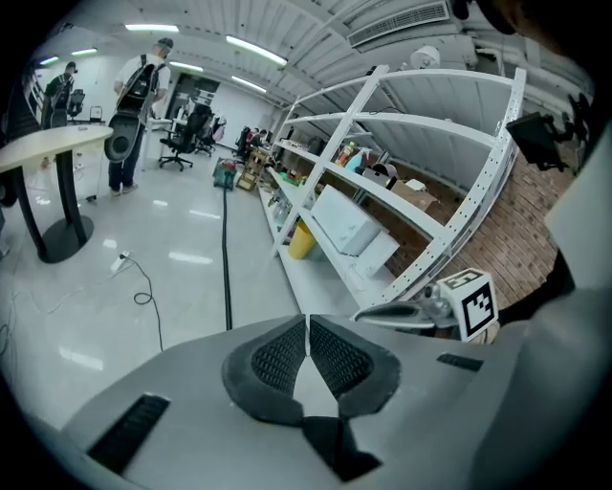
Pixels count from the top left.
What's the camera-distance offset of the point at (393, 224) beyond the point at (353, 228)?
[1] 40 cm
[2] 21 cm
1

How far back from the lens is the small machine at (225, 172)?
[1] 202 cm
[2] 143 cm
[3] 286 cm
1

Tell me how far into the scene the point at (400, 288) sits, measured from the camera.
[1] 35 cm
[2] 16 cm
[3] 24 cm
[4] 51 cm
4

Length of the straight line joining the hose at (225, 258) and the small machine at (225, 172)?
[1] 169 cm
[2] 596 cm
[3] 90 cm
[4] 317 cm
1

